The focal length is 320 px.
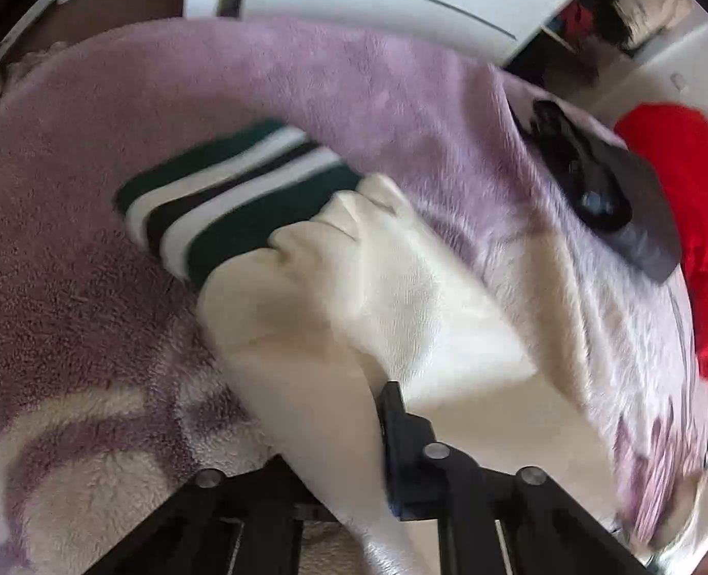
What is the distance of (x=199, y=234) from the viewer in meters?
0.132

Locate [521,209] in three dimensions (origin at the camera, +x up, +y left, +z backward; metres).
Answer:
(0.065, -0.135, -0.225)

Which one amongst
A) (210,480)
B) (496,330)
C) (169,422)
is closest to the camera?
(210,480)

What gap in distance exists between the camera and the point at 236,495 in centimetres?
6.3

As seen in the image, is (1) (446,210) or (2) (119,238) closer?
(2) (119,238)

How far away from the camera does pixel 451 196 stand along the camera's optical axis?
20.9 cm

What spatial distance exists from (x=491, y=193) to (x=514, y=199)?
2.4cm

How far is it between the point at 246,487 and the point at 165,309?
109 millimetres

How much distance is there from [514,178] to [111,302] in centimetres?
30.1

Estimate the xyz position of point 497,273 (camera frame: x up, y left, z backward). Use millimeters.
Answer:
(10, -100, -204)

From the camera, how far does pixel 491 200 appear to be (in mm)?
221

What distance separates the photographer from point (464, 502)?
2.25 inches

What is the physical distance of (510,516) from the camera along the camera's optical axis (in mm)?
58

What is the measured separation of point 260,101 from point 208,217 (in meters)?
0.125

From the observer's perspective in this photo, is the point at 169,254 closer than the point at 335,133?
Yes

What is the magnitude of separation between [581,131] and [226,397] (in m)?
0.422

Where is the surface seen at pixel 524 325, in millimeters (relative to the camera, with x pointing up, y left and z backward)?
(-26, -121, -200)

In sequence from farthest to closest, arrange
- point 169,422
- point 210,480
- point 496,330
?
point 496,330 → point 169,422 → point 210,480

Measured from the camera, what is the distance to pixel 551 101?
304 mm

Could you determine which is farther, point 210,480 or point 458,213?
point 458,213

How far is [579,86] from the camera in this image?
45.82 inches

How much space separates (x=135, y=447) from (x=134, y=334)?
2.28 inches

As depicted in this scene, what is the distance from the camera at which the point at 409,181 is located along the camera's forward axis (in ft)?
0.665
